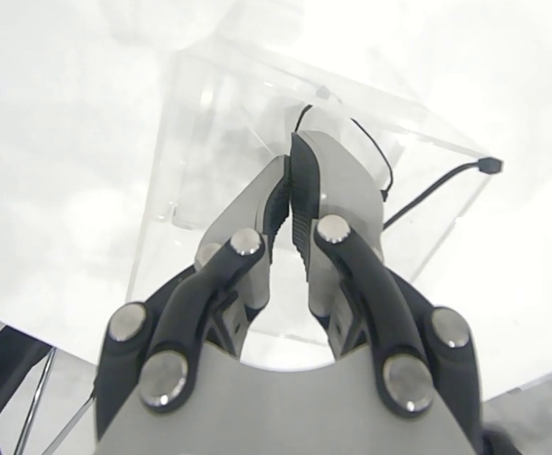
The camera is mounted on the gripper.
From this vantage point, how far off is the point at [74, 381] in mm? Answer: 1542
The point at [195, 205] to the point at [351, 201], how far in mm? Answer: 84
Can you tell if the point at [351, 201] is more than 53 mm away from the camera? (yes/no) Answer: Yes
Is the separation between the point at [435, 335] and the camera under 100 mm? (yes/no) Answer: Yes
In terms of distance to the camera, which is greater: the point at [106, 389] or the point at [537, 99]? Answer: point at [537, 99]
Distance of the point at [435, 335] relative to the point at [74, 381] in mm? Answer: 1792
